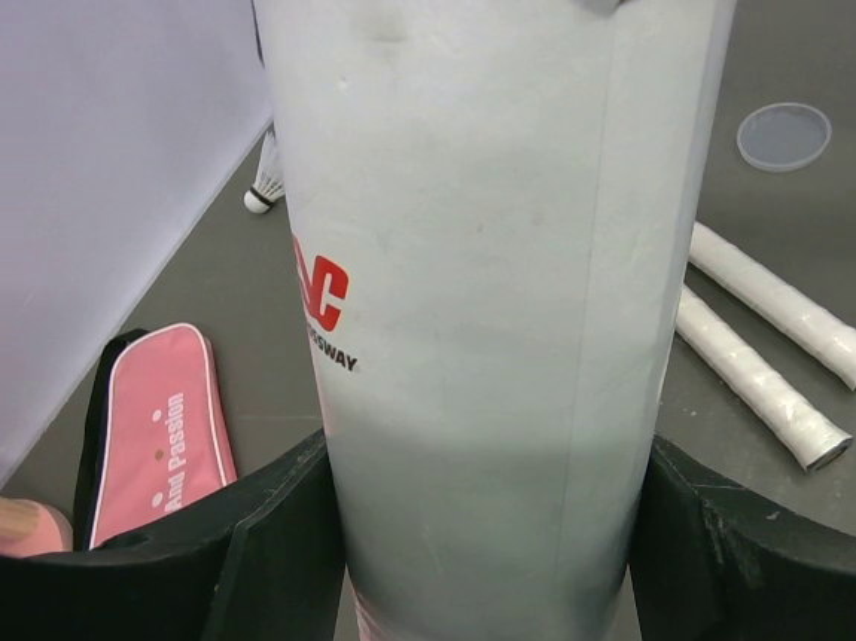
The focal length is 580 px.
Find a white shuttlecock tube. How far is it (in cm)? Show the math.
Pixel: (849, 353)
Opposite edges: (771, 323), (794, 289)
Apparent size = √((794 − 771)² + (323 − 289)²) = 41 px
True size ≈ 2.6 cm
Depth = focal length × true size ÷ apparent size = 580 × 2.6 ÷ 41 = 36.8 cm
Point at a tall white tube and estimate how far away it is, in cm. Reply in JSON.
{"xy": [494, 156], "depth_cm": 6.3}
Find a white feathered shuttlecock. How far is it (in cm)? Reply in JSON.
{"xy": [265, 189], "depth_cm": 60.1}
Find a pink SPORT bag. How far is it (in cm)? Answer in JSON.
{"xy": [157, 454], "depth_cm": 48.3}
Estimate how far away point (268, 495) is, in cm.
9.5
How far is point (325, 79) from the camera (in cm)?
6.5
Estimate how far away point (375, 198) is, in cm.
6.9
